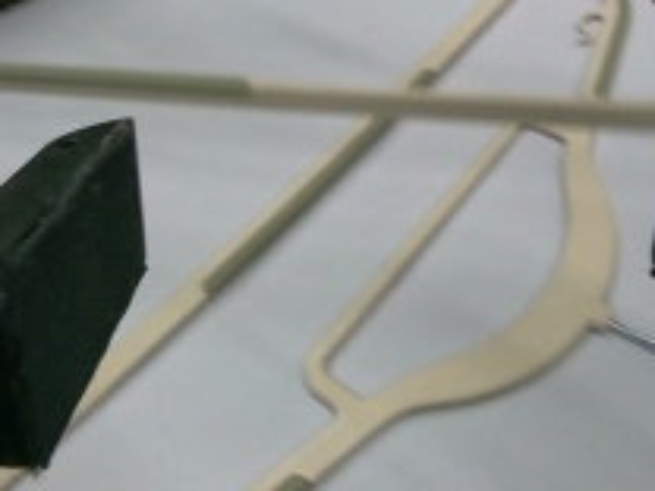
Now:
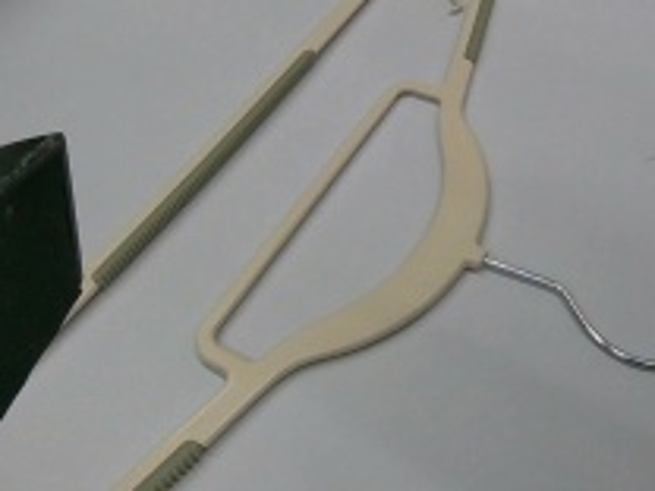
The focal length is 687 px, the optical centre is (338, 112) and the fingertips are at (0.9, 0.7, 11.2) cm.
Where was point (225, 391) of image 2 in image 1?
[333, 427]
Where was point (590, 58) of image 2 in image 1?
out of view
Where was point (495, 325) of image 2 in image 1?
[618, 395]
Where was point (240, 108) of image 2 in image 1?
[355, 123]
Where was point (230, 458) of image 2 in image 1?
out of view
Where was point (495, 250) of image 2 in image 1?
[622, 312]
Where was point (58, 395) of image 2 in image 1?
[166, 401]
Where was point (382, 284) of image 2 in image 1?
[500, 334]
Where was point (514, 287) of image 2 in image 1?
[640, 356]
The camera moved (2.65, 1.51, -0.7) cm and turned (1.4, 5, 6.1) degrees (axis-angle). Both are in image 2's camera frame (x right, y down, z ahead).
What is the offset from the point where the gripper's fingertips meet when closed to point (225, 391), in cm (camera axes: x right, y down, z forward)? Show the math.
Match in image 1: (333, 427)
Lens distortion: small
Without the rotation = (333, 427) rotated by (-1.4, -5, -6.1) degrees = (308, 450)
Disparity in x = 308 - 225 = 83 px
Pixels from centre = 308 - 338 = -30 px
Depth = (focal length * move right - pixels from centre * move ahead) / disparity = (687 * 2.65 - (-30) * (-0.7)) / 83 = (1820.55 - 21) / 83 = 1799.55 / 83 = 21.7 cm
Right of the camera = (x - centre x) * depth / focal length = (225 - 338) * 21.7 / 687 = -3.6 cm
Down from the camera = (y - centre y) * depth / focal length = (391 - 112) * 21.7 / 687 = 8.8 cm
Offset = (right, down, depth) - fingertips = (-3.6, 8.8, 21.7) - (0.9, 0.7, 11.2) = (-4.5, 8.1, 10.5) cm
Between the fingers? no
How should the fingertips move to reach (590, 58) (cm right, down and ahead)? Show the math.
Match in image 1: out of view, so can't triangulate
Depth by eye ≈ 31.5 cm
Right of the camera = (x - centre x) * depth / focal length = (590 - 338) * 31.5 / 687 = 11.6 cm
Down from the camera = (y - centre y) * depth / focal length = (58 - 112) * 31.5 / 687 = -2.5 cm
Offset = (right, down, depth) - fingertips = (11.6, -2.5, 31.5) - (0.9, 0.7, 11.2) = (10.7, -3.2, 20.3) cm
Between the fingers? no
